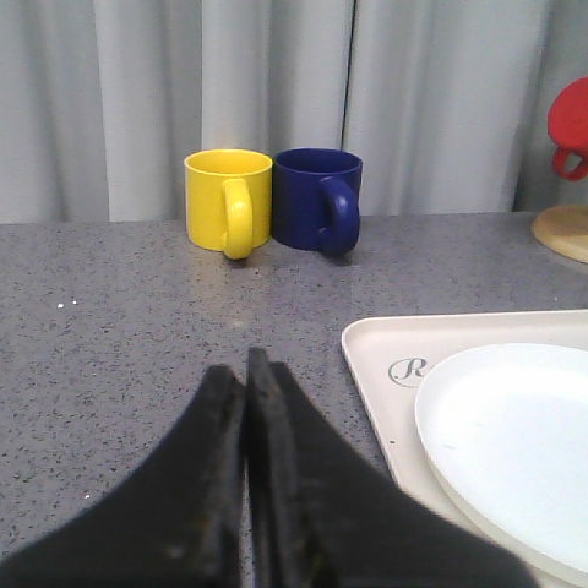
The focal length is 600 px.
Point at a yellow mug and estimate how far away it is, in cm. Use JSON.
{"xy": [227, 180], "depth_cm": 56.4}
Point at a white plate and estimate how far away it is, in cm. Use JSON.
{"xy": [527, 423], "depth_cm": 37.4}
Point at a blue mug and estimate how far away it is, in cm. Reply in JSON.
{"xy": [317, 183], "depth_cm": 56.7}
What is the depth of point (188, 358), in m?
0.438
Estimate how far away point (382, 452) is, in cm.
35.2
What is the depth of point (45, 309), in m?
0.500
